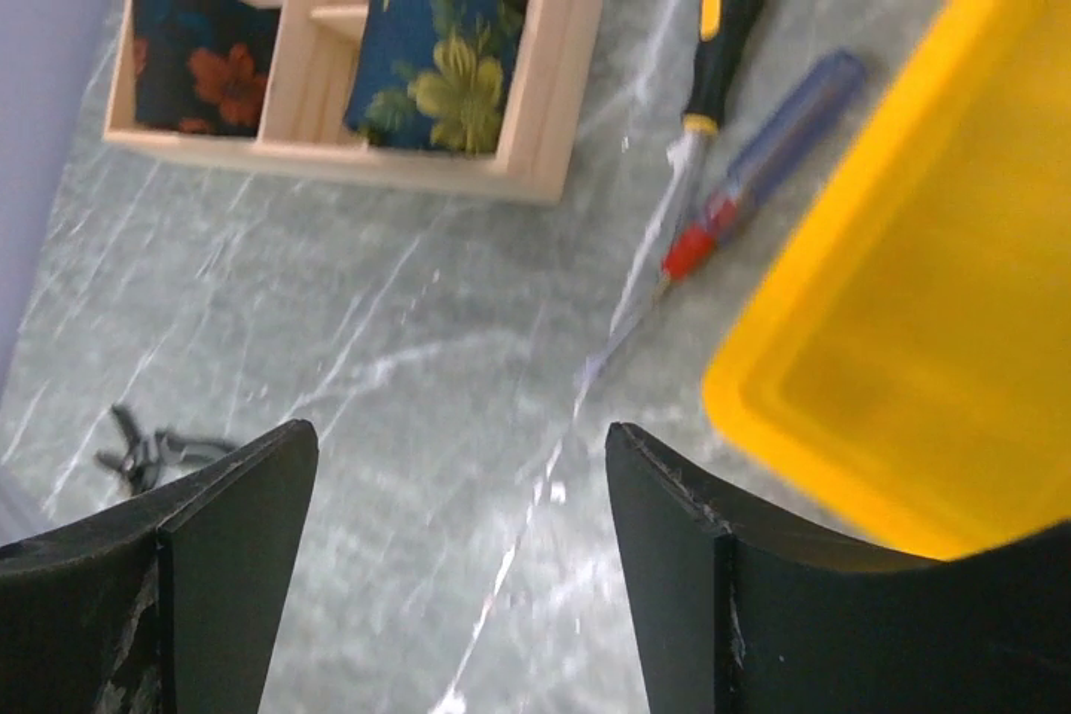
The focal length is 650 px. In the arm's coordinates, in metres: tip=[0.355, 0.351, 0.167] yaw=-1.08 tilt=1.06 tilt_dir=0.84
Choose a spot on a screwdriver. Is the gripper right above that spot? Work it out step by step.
Screwdriver: at (808, 115)
Spot straight below the gripper: (657, 425)
Error right in the image ≈ 0.066 m
Error up in the image ≈ 0.118 m
Image right, in the arm's axes = (cos(yaw), sin(yaw)) = (cos(-1.08), sin(-1.08)) = (0.471, -0.882)
Image up, in the arm's axes = (-sin(yaw), cos(yaw)) = (0.882, 0.471)
Move = error right × image right + error up × image up = 0.066 × (0.471, -0.882) + 0.118 × (0.882, 0.471) = (0.135, -0.003) m
Target = tip + move = (0.355, 0.351) + (0.135, -0.003) = (0.490, 0.348) m
Length of the move = √(0.135² + (-0.003)²) = 0.135 m
Lined up (within 0.02 m)? 0.135 ≥ 0.02, so no
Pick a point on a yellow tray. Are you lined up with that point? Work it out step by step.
Yellow tray: at (905, 380)
Spot straight below the gripper: (657, 425)
Error right in the image ≈ 0.092 m
Error up in the image ≈ 0.017 m
Image right, in the arm's axes = (cos(yaw), sin(yaw)) = (cos(-1.08), sin(-1.08)) = (0.471, -0.882)
Image up, in the arm's axes = (-sin(yaw), cos(yaw)) = (0.882, 0.471)
Move = error right × image right + error up × image up = 0.092 × (0.471, -0.882) + 0.017 × (0.882, 0.471) = (0.058, -0.073) m
Target = tip + move = (0.355, 0.351) + (0.058, -0.073) = (0.413, 0.278) m
Length of the move = √(0.058² + (-0.073)²) = 0.093 m
Lined up (within 0.02 m)? 0.093 ≥ 0.02, so no
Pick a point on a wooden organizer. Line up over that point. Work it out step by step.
Wooden organizer: at (308, 48)
Spot straight below the gripper: (657, 425)
Error right in the image ≈ -0.172 m
Error up in the image ≈ 0.202 m
Image right, in the arm's axes = (cos(yaw), sin(yaw)) = (cos(-1.08), sin(-1.08)) = (0.471, -0.882)
Image up, in the arm's axes = (-sin(yaw), cos(yaw)) = (0.882, 0.471)
Move = error right × image right + error up × image up = -0.172 × (0.471, -0.882) + 0.202 × (0.882, 0.471) = (0.097, 0.247) m
Target = tip + move = (0.355, 0.351) + (0.097, 0.247) = (0.452, 0.598) m
Length of the move = √(0.097² + 0.247²) = 0.265 m
Lined up already (within 0.02 m)? 0.265 ≥ 0.02, so no
